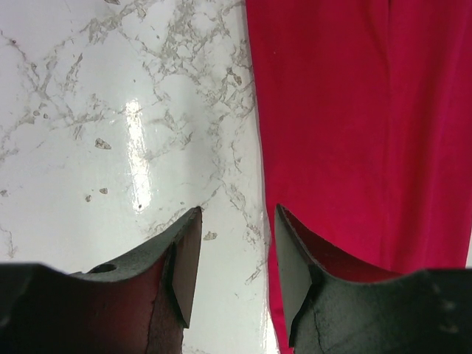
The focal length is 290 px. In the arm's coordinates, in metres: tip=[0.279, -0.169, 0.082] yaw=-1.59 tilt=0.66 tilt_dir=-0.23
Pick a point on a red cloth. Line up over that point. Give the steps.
Red cloth: at (364, 80)
Where the gripper would land: (222, 180)
Offset right in the image ~ 0.104 m
Offset up in the image ~ 0.073 m
Image right, in the arm's axes = (cos(yaw), sin(yaw)) = (cos(-1.59), sin(-1.59)) = (-0.019, -1.000)
Image up, in the arm's axes = (-sin(yaw), cos(yaw)) = (1.000, -0.019)
Move = offset right * image right + offset up * image up = 0.104 * (-0.019, -1.000) + 0.073 * (1.000, -0.019) = (0.071, -0.105) m
Target = tip + move = (0.279, -0.169) + (0.071, -0.105) = (0.350, -0.274) m
Length of the move = sqrt(0.071**2 + (-0.105)**2) = 0.127 m
Lined up to begin with (within 0.02 m)? 0.127 >= 0.02, so no
